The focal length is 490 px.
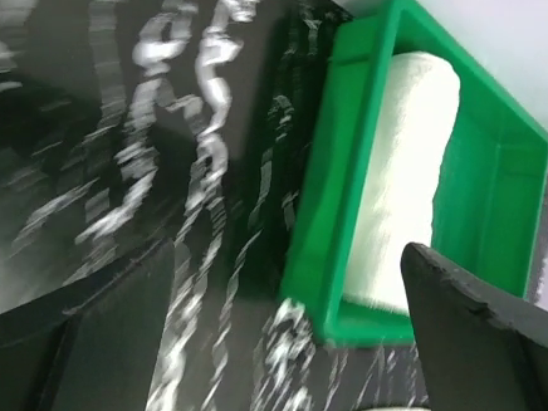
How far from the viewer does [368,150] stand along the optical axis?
33.8cm

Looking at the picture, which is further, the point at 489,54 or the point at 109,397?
the point at 489,54

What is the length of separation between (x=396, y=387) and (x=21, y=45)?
1.492ft

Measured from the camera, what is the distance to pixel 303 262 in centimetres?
35.7

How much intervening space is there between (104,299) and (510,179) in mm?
600

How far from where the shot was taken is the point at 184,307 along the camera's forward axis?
1.052ft

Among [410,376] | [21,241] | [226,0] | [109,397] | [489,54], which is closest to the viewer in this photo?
[109,397]

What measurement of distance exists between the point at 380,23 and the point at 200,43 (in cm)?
13.3

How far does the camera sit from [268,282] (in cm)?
36.7

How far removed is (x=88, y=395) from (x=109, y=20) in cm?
22.8

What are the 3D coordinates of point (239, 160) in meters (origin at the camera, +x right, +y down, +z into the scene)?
(-0.023, -0.031, 0.337)

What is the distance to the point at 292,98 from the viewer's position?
14.33 inches

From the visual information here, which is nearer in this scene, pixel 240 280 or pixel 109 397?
pixel 109 397

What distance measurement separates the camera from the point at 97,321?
9.4 centimetres

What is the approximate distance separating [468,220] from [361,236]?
26.5 cm

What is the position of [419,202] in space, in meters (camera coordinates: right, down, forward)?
(0.112, -0.002, 0.373)

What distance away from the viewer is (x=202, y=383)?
1.106 ft

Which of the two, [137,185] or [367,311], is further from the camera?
[367,311]

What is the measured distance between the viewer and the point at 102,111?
27.0cm

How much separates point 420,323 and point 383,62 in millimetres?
252

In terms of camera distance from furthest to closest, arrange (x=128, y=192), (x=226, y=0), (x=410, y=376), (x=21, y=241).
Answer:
(x=410, y=376) → (x=226, y=0) → (x=128, y=192) → (x=21, y=241)

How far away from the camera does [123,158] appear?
0.281 meters

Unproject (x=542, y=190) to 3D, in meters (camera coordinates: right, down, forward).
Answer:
(0.325, -0.018, 0.576)
